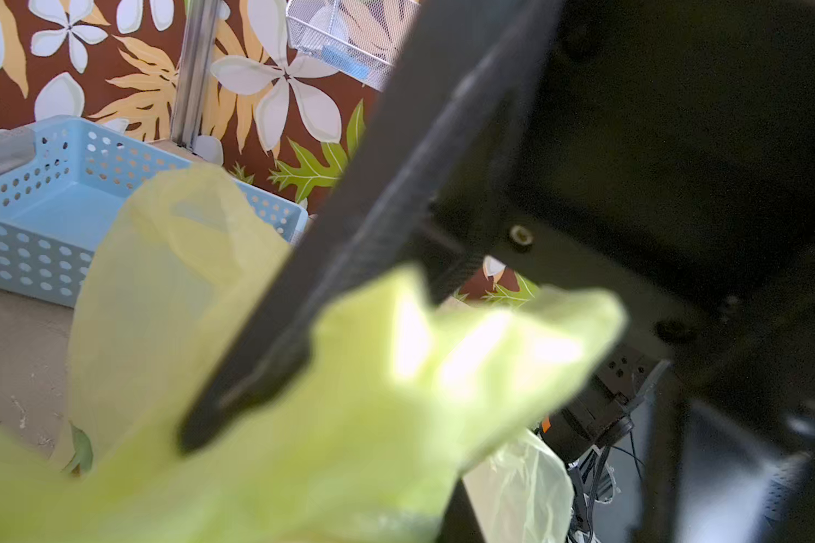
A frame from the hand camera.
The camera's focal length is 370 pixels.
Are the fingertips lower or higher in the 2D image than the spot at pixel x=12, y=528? higher
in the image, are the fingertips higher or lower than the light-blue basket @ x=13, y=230 lower
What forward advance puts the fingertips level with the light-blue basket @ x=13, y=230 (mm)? 218 millimetres
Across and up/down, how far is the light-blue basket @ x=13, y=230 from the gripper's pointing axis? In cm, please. 34.2 centimetres left and 2.8 centimetres down
